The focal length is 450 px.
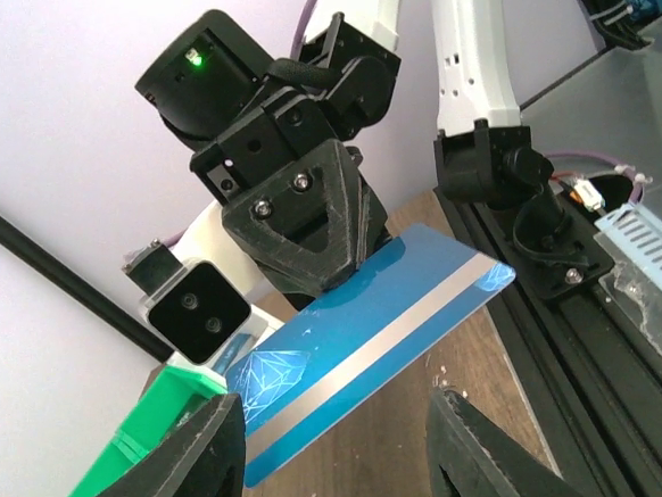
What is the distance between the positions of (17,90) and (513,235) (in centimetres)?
76.8

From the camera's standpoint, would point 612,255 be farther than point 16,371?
No

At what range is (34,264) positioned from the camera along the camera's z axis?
2.810ft

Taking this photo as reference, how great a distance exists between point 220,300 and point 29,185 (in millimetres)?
766

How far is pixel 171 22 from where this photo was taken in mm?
655

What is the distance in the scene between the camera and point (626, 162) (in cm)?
47.2

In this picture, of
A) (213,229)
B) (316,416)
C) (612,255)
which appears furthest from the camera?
(612,255)

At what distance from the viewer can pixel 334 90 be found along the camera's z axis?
28.5cm

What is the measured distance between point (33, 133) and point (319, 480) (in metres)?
0.71

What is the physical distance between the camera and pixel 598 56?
661 mm

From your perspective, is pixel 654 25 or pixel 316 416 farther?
pixel 654 25

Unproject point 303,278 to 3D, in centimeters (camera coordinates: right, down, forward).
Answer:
(-1.0, 1.1, 16.1)

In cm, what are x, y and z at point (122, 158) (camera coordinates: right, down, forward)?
(-35.9, -15.4, 76.8)

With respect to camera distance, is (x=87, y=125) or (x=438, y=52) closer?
(x=438, y=52)

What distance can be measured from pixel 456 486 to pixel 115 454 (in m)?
0.70

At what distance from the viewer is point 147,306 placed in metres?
0.21

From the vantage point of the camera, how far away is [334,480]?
0.43 m

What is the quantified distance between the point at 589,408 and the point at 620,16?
57.6 centimetres

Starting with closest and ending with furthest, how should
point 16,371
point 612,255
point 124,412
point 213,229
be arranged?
point 213,229, point 612,255, point 16,371, point 124,412

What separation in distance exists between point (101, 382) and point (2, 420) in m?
0.18

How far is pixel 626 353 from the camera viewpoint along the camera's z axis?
334 millimetres

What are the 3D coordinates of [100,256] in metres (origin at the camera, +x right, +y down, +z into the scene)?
(-0.456, 0.016, 0.879)

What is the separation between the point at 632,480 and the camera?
278 mm
